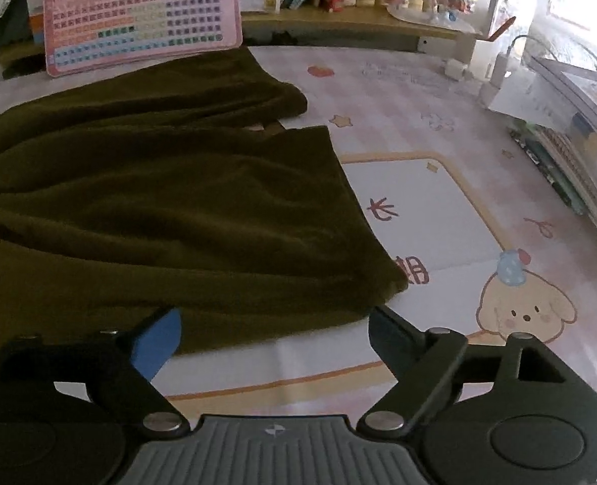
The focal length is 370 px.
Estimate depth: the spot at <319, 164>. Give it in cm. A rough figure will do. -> The spot at <319, 164> sits about 30 cm away.
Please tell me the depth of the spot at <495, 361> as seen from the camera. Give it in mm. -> It's roughly 81 mm from the lens.
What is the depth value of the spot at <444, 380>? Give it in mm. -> About 72 mm.
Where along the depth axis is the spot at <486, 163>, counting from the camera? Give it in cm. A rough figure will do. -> It's about 37 cm away.
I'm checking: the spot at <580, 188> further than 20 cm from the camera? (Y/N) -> Y
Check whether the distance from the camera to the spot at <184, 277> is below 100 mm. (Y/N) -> N
